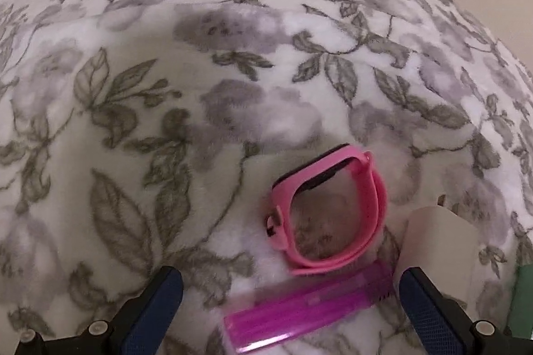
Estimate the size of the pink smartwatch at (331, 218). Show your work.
Real size ≈ 4.8 cm
Edges: (302, 165), (354, 260)
Size in pixels = √((354 - 302)² + (260 - 165)²) = 108 px
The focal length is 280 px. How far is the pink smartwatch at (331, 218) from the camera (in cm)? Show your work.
Depth = focal length · real size / size in pixels = 280 · 4.8 / 108 = 12.4 cm
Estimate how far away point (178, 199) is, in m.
0.125
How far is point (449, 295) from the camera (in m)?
0.114
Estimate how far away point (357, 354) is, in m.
0.121
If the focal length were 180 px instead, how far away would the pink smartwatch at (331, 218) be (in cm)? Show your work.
Depth = focal length · real size / size in pixels = 180 · 4.8 / 108 = 8.0 cm
